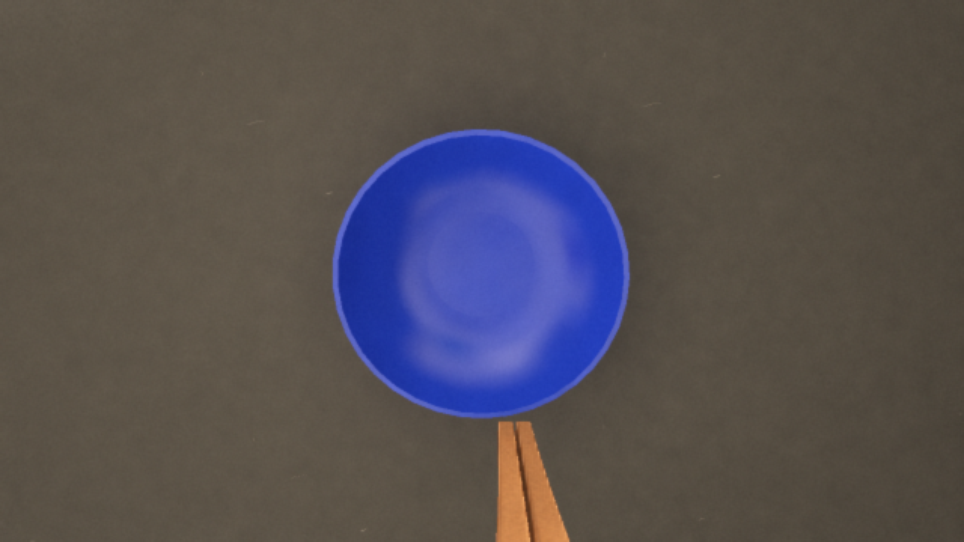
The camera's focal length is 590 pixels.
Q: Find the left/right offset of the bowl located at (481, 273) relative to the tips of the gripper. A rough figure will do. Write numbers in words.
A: Eight millimetres to the left.
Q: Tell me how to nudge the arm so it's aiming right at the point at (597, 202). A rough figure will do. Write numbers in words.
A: Fifty-five millimetres to the right / forty-seven millimetres up.
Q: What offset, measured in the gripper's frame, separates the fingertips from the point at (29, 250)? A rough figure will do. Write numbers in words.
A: Two hundred ninety-six millimetres to the left / thirteen millimetres up / two hundred twenty-five millimetres forward.
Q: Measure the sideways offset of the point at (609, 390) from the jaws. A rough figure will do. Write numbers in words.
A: Seventy-seven millimetres to the right.
